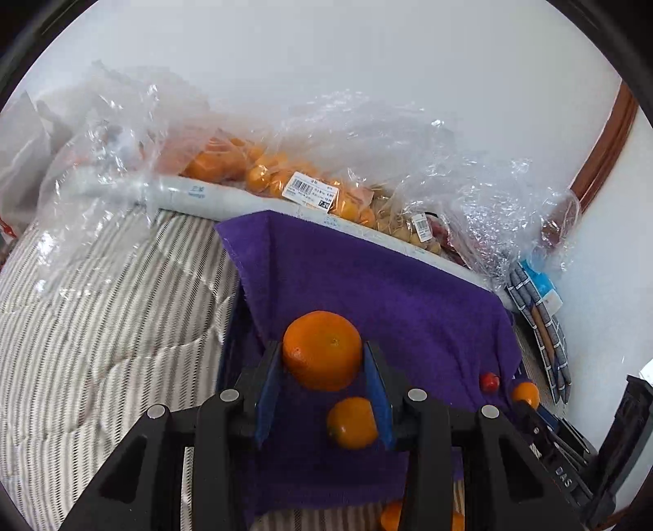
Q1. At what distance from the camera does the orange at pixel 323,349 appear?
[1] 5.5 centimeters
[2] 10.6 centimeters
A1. [2]

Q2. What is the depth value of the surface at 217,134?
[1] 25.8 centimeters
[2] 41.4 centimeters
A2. [1]

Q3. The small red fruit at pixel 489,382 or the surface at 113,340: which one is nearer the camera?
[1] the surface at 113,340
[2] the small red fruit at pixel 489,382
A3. [1]

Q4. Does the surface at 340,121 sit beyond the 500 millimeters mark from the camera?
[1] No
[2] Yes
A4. [1]

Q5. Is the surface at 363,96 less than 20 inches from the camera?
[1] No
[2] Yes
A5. [2]

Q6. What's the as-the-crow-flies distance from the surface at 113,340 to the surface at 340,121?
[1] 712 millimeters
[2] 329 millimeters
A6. [2]

